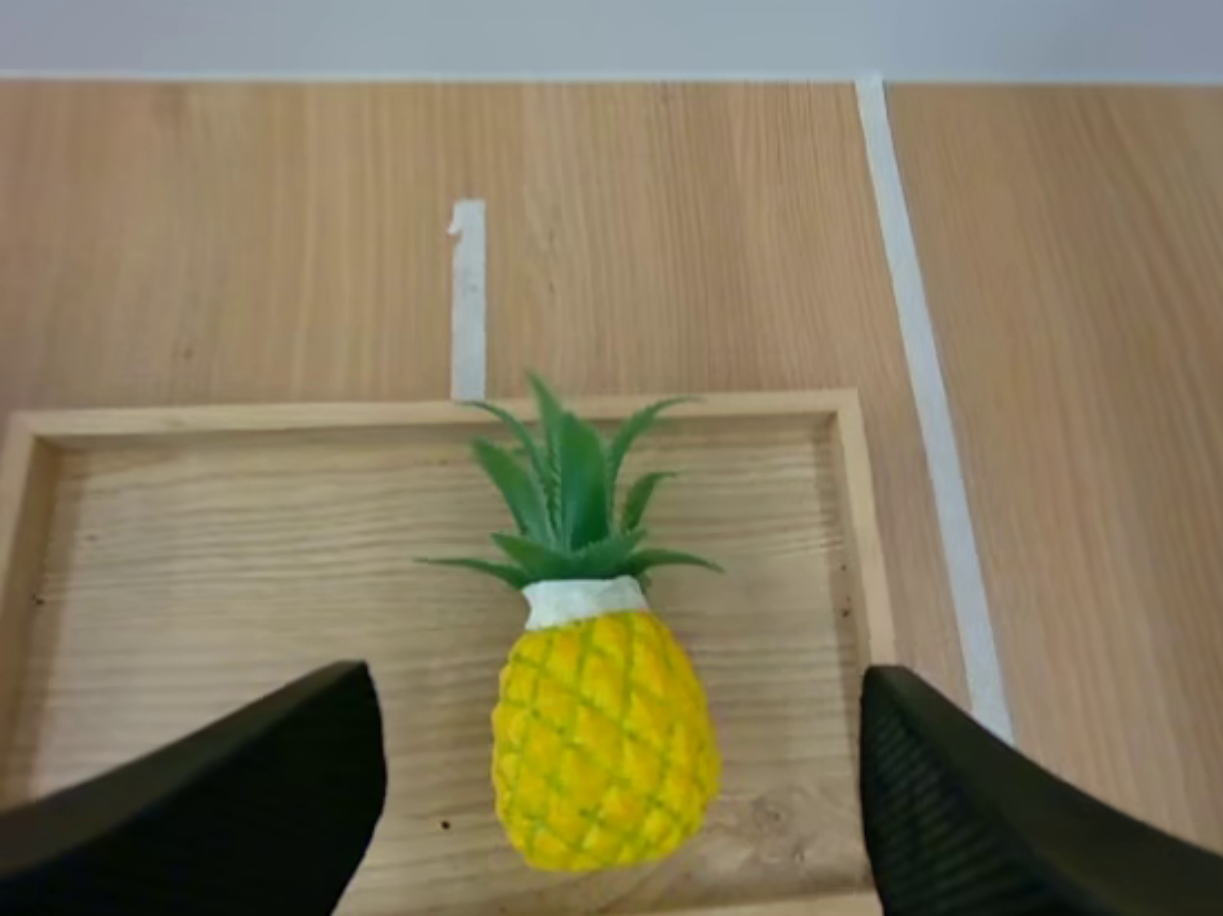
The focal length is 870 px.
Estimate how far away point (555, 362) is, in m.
0.30
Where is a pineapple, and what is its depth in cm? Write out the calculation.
Pixel: (607, 763)
Endpoints: (544, 386), (626, 863)
Apparent size = √((626 − 544)² + (863 − 386)²) = 484 px
Actual size ≈ 12.1 cm
Depth = focal length × actual size / apparent size = 870 × 12.1 / 484 = 21.8 cm
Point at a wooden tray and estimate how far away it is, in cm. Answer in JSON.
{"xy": [194, 556], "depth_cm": 26.0}
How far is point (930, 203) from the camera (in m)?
0.34
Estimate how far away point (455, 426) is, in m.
0.27
